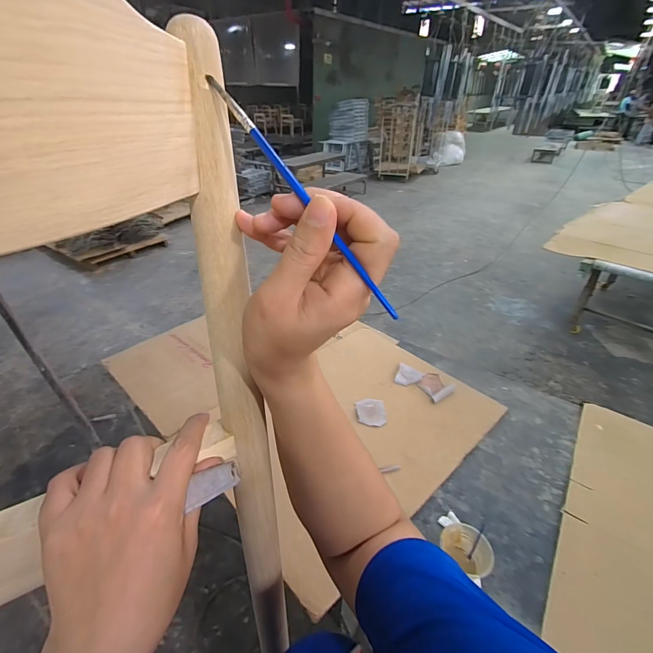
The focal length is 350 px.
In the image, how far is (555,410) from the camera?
49.99 inches

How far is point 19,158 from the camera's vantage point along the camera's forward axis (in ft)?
0.429

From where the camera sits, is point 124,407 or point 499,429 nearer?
point 499,429

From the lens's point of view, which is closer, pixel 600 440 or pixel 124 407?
pixel 600 440

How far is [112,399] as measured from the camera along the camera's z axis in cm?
212.0

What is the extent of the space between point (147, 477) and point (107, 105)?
231 mm

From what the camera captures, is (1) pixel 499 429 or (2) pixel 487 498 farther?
(1) pixel 499 429

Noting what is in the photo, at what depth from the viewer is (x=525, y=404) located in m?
1.288

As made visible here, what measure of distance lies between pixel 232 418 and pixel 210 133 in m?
0.206

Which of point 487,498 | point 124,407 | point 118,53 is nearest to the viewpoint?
point 118,53

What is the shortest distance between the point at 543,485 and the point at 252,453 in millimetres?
1093

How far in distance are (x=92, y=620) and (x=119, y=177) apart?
0.819 ft

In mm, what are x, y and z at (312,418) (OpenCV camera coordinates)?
(-11, 74, 276)

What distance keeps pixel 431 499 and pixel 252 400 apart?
2.994 ft

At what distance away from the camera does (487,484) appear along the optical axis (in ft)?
3.381

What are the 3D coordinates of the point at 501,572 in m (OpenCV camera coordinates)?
(0.423, 0.597, 0.837)

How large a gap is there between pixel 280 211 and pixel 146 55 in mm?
95

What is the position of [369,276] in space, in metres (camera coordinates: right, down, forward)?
(0.024, -0.028, 0.190)

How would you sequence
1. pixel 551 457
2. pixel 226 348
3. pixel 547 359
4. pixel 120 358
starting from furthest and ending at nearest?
pixel 547 359 > pixel 120 358 > pixel 551 457 > pixel 226 348

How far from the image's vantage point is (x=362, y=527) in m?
0.321

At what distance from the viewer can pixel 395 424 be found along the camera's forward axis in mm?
1212

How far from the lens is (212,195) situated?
22.3 centimetres

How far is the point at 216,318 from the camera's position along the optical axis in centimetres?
25.3
